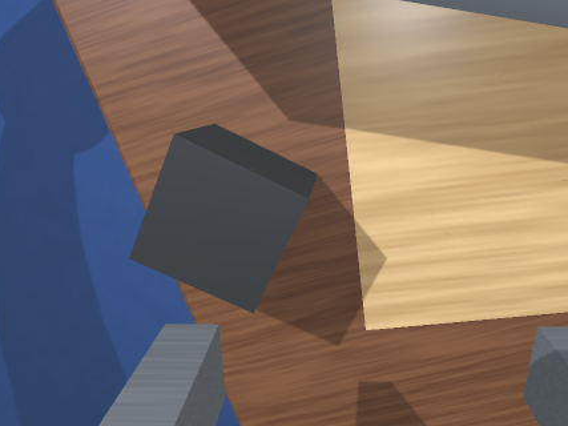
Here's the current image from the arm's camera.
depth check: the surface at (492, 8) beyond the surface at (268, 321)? Nope
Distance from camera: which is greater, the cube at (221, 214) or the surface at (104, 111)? surface at (104, 111)
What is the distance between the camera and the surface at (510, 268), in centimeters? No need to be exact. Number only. 14
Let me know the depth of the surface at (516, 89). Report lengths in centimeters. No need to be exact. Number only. 13
